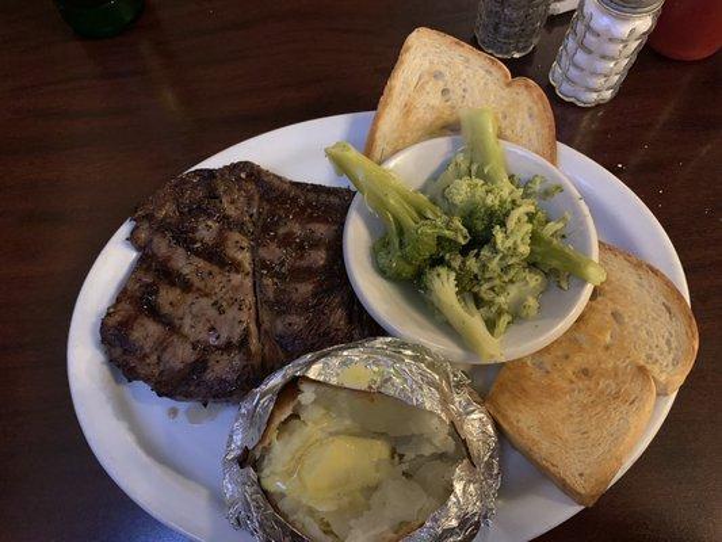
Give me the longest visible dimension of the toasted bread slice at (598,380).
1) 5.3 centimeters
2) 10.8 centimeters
2)
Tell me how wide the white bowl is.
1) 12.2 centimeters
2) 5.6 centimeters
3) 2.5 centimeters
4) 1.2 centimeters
1)
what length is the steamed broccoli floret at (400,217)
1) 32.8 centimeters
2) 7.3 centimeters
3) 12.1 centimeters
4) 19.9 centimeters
2)
